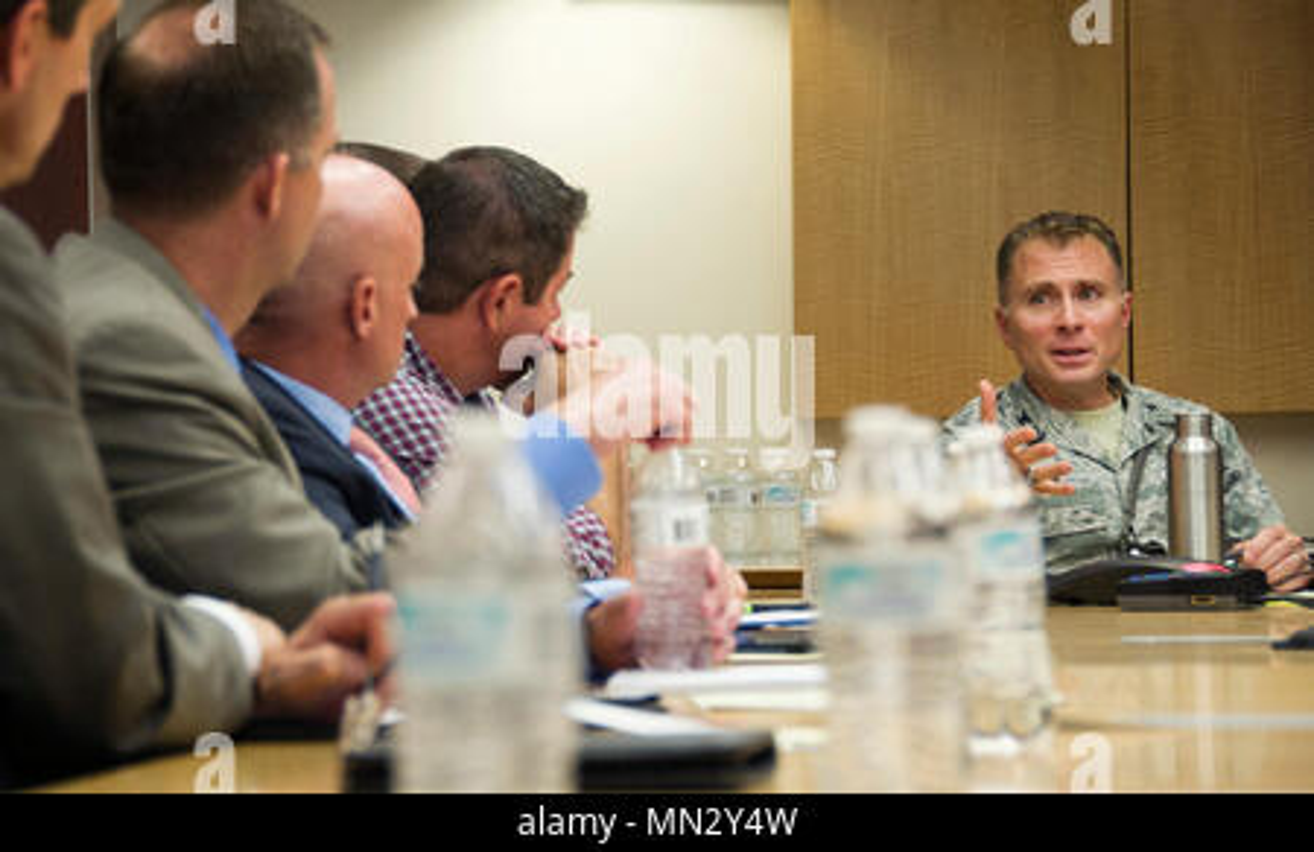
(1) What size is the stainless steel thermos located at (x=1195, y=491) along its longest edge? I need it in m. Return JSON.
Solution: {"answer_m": 0.233}
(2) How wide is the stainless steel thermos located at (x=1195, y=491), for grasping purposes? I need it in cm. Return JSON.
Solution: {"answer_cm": 8.5}
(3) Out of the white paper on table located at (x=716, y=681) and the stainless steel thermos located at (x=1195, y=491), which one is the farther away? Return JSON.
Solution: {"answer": "stainless steel thermos"}
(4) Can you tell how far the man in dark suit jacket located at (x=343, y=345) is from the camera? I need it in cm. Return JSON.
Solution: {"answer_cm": 321.0}
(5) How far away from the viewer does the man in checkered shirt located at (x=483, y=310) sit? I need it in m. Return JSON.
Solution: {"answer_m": 4.151}
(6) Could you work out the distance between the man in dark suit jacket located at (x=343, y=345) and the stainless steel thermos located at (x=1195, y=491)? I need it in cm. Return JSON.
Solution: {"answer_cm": 156.3}
